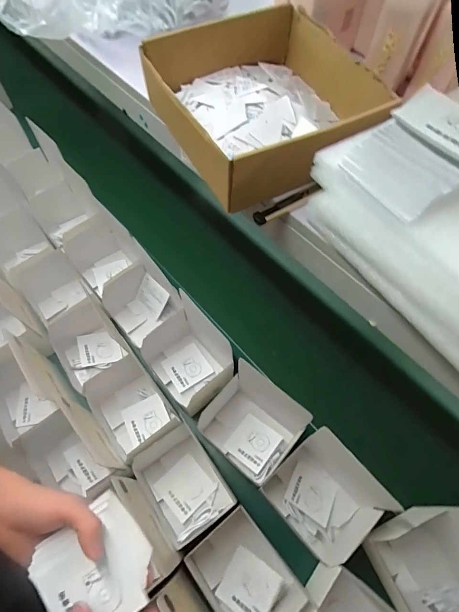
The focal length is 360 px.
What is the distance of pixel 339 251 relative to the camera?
1.109 feet

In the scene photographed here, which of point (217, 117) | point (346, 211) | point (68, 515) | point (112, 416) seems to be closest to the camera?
point (346, 211)

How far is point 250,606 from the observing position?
0.549 metres

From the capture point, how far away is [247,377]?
659 millimetres

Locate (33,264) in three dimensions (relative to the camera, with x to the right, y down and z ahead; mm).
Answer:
(-416, -87, 772)

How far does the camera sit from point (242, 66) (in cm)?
45.1

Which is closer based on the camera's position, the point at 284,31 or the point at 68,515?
the point at 68,515

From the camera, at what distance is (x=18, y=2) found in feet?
2.026

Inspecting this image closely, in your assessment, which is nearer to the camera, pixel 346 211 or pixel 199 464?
pixel 346 211

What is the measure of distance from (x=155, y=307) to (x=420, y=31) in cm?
62.0

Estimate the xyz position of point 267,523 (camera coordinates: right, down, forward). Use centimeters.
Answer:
(6.7, 38.3, 64.4)

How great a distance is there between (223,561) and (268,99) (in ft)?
2.303

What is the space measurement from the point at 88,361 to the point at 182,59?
22.27 inches

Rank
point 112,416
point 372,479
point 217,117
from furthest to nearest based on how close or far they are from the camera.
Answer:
point 112,416, point 372,479, point 217,117

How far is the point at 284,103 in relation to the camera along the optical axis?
1.336 ft

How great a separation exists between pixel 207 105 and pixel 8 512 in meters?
0.475

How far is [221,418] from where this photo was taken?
0.716 meters

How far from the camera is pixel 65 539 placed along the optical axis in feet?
1.197

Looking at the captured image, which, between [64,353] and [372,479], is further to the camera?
[64,353]

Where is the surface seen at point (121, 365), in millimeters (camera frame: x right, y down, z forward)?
(-197, 108, 665)

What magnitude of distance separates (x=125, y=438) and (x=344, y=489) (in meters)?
0.413

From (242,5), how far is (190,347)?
58.0cm

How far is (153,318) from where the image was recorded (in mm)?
808
